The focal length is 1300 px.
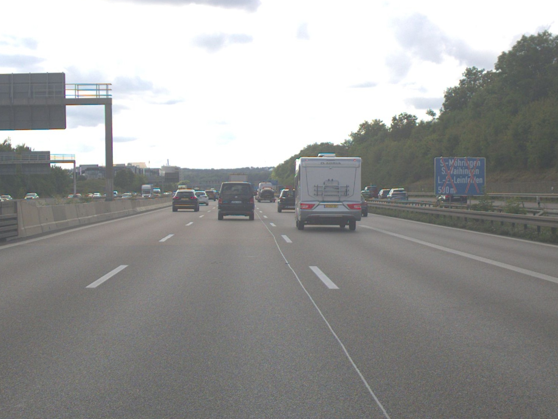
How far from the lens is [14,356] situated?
1181 cm

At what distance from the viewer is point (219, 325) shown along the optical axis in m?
14.6

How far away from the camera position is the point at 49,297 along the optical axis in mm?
18094

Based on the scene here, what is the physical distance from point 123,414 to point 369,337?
4.99 meters

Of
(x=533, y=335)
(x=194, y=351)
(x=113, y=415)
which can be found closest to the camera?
(x=113, y=415)

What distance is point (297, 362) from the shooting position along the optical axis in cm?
1165

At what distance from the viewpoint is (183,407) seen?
359 inches

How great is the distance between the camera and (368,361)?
1172cm

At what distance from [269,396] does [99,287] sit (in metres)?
10.6

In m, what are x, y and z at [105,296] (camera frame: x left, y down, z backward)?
(2.44, 1.21, -18.27)

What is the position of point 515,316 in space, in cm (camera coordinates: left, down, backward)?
(-289, 130, -1598)

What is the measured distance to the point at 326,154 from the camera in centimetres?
4716

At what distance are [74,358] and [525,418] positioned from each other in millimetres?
4535

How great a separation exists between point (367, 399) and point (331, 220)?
39.1 meters

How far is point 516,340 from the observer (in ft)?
43.7

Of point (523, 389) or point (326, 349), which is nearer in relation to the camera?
point (523, 389)

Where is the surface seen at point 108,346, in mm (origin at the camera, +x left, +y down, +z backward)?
(1639, 1304, -12453)

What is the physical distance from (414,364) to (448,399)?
1637 mm

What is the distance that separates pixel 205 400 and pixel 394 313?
7058 millimetres

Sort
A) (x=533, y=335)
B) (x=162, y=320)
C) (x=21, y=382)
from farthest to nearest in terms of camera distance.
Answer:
(x=162, y=320), (x=533, y=335), (x=21, y=382)

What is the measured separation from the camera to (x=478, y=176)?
69737 mm

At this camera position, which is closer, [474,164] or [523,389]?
[523,389]

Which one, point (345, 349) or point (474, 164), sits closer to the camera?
point (345, 349)
